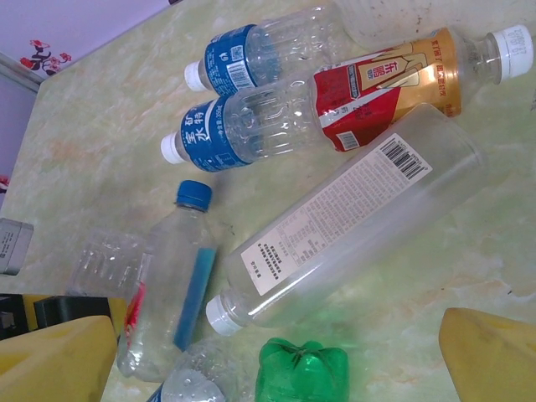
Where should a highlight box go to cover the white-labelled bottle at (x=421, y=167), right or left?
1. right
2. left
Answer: 1
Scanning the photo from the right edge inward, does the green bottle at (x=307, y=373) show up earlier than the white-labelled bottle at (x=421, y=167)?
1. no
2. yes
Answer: 1
